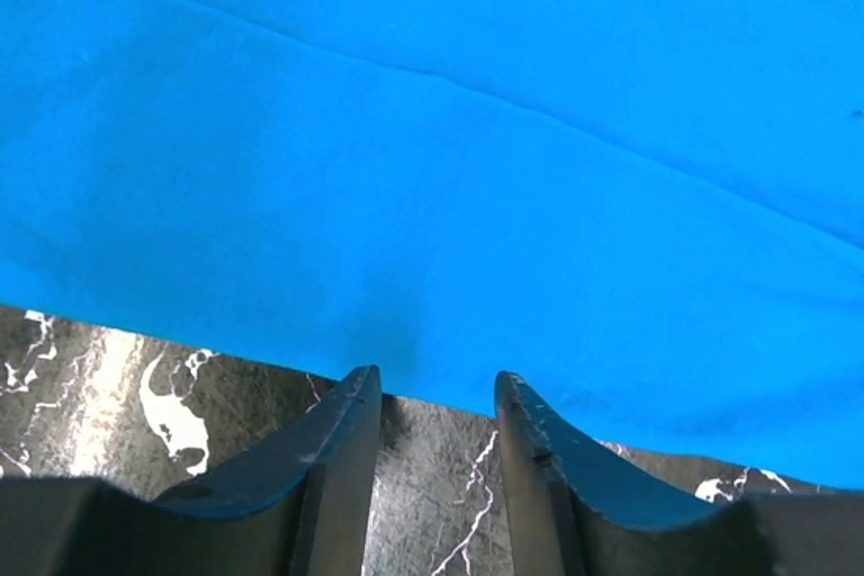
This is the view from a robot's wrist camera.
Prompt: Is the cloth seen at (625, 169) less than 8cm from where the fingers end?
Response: no

